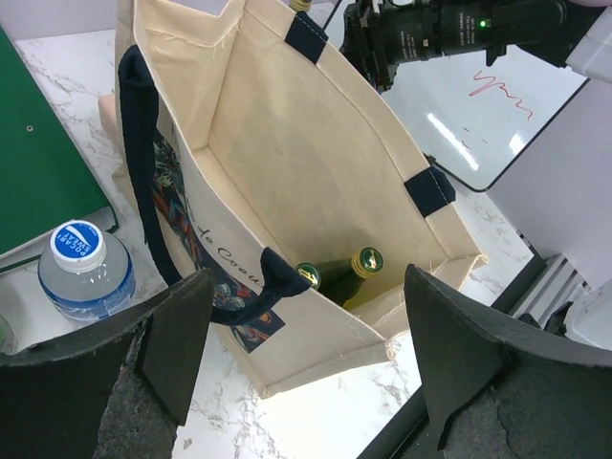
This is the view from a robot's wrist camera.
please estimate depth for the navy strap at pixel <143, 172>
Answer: The distance between the lens and the navy strap at pixel <143, 172> is 12 inches.
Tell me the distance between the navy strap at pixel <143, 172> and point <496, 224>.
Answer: Measured point to point, the navy strap at pixel <143, 172> and point <496, 224> are 26 inches apart.
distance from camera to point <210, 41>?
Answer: From the lens, point <210, 41> is about 13 inches away.
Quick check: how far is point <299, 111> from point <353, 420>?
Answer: The segment joining point <299, 111> and point <353, 420> has a length of 15 inches.
